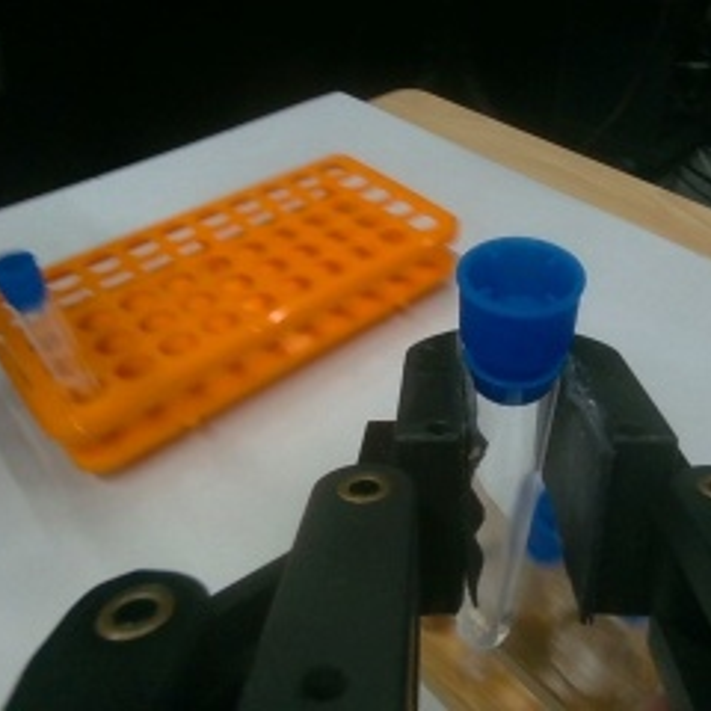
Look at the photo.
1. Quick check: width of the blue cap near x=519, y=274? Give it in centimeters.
1.2 centimeters
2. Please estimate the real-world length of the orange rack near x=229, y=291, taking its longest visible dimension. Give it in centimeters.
23.7 centimeters
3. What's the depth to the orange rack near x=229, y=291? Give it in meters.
0.336 meters
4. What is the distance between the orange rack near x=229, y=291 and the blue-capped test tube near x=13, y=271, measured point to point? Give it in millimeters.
114 millimeters
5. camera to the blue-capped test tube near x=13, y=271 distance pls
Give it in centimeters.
23.1 centimeters
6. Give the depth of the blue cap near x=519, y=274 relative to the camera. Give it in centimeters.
7.2 centimeters
